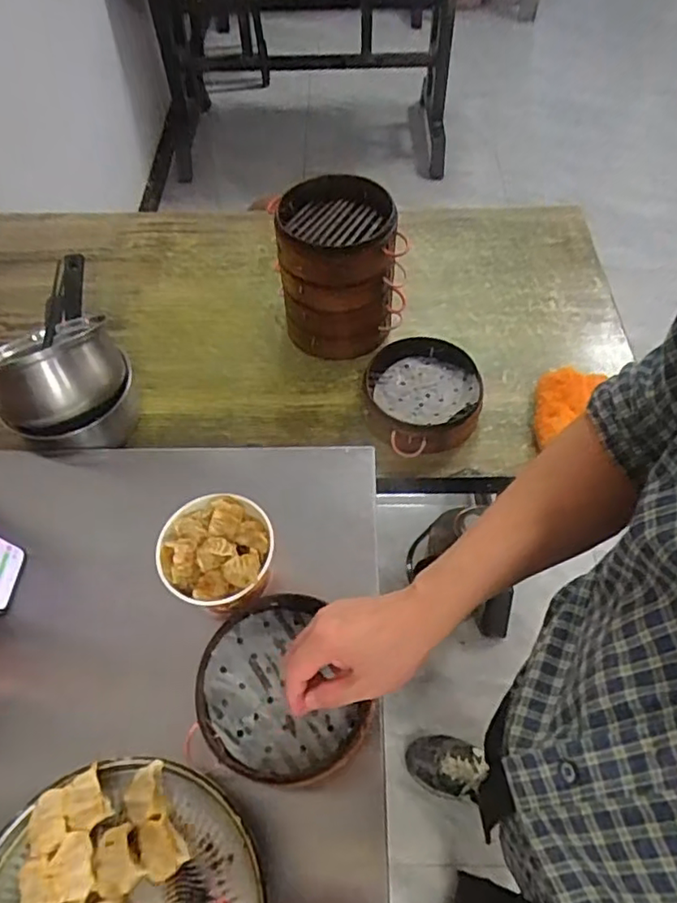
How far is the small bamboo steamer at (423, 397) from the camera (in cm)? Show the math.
Endpoints: (363, 392), (483, 392)
True size: about 17.5 cm
Size in pixels = 483 - 363 = 120 px
Focal length: about 600 px
Depth = focal length * true size / size in pixels = 600 * 17.5 / 120 = 87.5 cm
